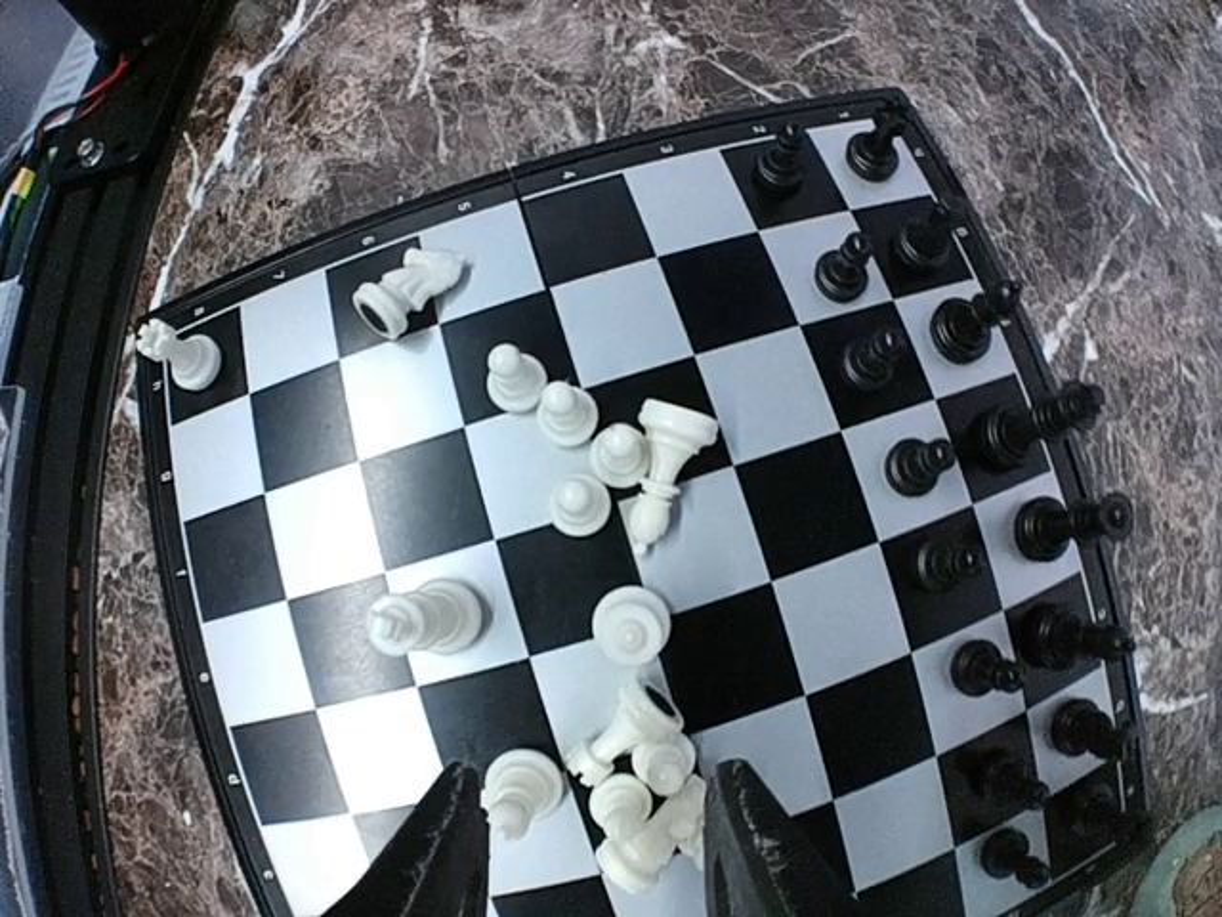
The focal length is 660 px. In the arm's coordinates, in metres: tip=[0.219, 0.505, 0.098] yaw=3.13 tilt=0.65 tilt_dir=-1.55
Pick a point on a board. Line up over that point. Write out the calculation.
Board: pixel (346, 469)
Spot straight below the gripper: (603, 722)
Error right in the picture ≈ -0.072 m
Error up in the picture ≈ 0.065 m
Picture right, in the arm's axes = (cos(yaw), sin(yaw)) = (cos(3.13), sin(3.13)) = (-1.000, 0.012)
Picture up, in the arm's axes = (-sin(yaw), cos(yaw)) = (-0.012, -1.000)
Move = error right × picture right + error up × picture up = -0.072 × (-1.000, 0.012) + 0.065 × (-0.012, -1.000) = (0.071, -0.066) m
Goal = tip + move = (0.219, 0.505) + (0.071, -0.066) = (0.290, 0.439) m
Distance to move = √(0.071² + (-0.066)²) = 0.097 m
Lined up before moving (within 0.02 m)? 0.097 ≥ 0.02, so no
